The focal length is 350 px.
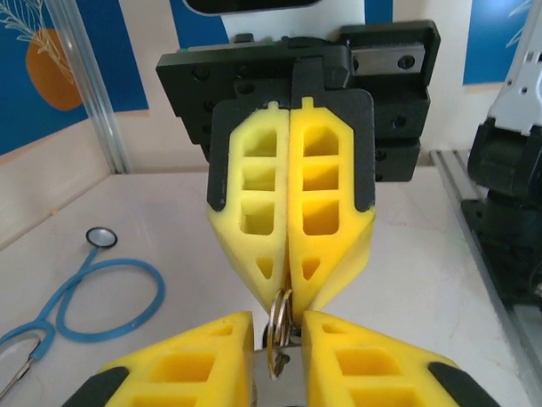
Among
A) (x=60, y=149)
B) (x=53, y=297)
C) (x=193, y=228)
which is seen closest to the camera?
(x=53, y=297)

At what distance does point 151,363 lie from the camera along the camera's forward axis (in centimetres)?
6.6

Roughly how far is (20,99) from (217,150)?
725 mm

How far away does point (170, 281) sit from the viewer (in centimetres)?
44.5

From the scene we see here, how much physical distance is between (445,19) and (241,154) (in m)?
0.636

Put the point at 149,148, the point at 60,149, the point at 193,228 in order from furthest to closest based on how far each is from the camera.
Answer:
the point at 149,148 > the point at 60,149 > the point at 193,228

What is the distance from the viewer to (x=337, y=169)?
0.101 meters

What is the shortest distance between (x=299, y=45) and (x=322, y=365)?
102 millimetres

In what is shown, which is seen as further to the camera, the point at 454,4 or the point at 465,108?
the point at 465,108

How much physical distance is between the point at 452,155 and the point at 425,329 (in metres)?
0.440

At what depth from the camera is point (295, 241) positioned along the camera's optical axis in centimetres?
9.7

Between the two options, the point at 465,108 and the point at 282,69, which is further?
the point at 465,108

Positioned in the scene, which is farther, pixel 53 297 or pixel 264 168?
pixel 53 297

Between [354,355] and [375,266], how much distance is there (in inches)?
14.27

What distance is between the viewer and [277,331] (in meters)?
0.095

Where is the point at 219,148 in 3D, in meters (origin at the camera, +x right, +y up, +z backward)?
(-0.016, 0.017, -0.108)

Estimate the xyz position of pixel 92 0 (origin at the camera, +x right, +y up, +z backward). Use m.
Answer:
(-0.367, 0.418, -0.708)

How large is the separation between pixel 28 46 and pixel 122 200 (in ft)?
1.124

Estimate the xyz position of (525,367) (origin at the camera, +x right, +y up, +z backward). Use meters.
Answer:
(0.209, -0.134, -0.286)

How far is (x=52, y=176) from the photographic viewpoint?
713mm

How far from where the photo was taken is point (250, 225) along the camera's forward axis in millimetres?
108

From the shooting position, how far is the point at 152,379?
0.061 metres

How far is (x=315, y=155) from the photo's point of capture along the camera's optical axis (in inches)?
4.38
